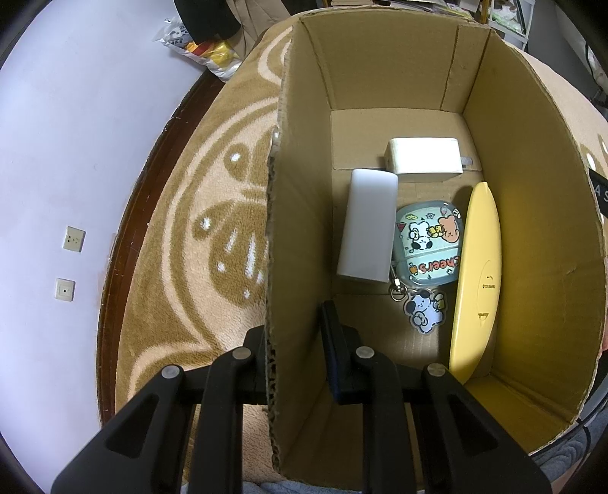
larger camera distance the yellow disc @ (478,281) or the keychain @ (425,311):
keychain
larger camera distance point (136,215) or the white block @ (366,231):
point (136,215)
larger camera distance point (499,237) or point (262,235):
point (262,235)
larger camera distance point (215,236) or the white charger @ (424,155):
point (215,236)
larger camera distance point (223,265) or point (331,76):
point (223,265)
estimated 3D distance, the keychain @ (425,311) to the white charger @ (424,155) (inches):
4
